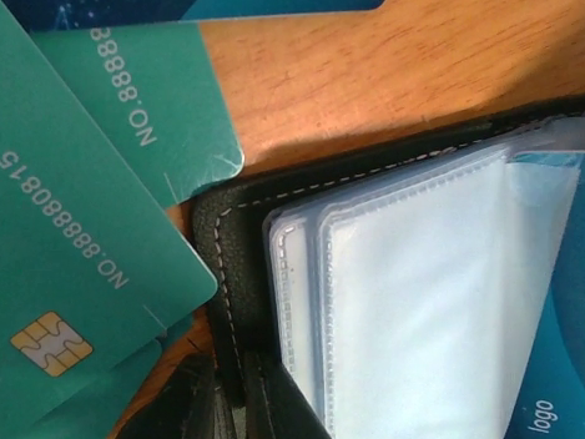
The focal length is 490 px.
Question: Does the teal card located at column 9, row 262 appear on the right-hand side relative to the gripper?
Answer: no

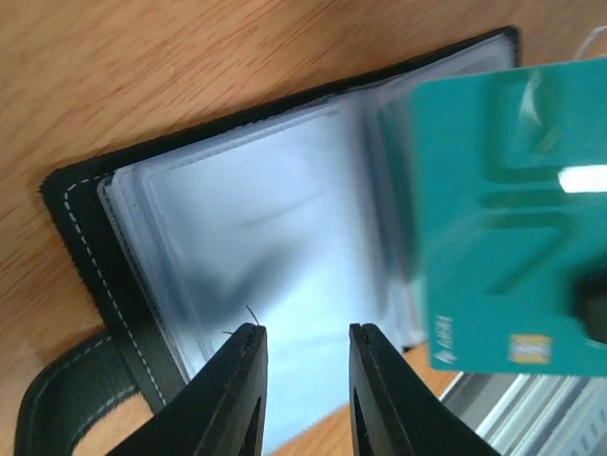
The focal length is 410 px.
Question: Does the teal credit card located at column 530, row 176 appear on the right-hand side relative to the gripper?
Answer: yes

